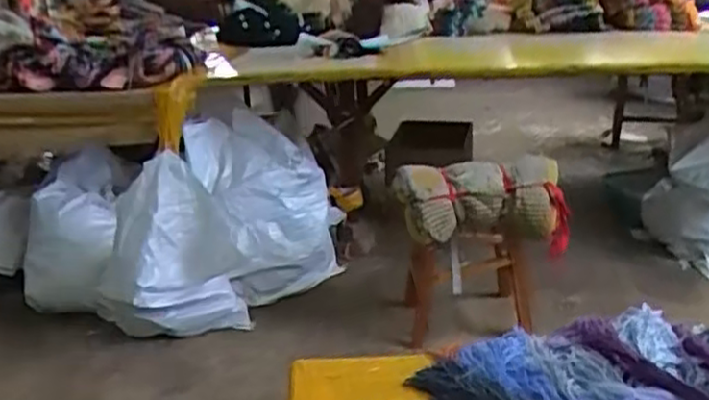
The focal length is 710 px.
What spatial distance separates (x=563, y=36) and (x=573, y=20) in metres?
0.062

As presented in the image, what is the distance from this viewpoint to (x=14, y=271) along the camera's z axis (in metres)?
2.194

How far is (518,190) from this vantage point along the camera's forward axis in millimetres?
1695

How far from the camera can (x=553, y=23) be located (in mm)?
2516

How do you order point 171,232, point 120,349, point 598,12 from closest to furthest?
point 171,232 < point 120,349 < point 598,12

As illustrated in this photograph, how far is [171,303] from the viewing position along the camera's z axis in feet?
6.260

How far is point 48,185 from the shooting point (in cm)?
205.0

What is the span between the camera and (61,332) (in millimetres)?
2110

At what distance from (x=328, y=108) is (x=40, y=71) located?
2.924ft

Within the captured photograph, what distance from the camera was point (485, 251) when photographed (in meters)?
1.942

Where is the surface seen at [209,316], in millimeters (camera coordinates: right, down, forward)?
(-395, 319, 1952)

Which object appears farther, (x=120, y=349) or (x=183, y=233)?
(x=120, y=349)

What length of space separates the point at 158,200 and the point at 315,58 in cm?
63.4

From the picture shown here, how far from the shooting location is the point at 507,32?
101.33 inches

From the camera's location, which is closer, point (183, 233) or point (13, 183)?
point (183, 233)

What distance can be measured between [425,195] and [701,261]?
3.626 ft

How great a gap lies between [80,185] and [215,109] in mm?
528

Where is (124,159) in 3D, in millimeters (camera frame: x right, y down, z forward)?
(-684, -121, 2124)

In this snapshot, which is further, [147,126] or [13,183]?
[13,183]

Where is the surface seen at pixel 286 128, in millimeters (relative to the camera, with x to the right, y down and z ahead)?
(-226, -239, 2389)

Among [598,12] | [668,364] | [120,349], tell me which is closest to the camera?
[668,364]

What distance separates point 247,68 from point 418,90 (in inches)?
43.84

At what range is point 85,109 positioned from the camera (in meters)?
1.901
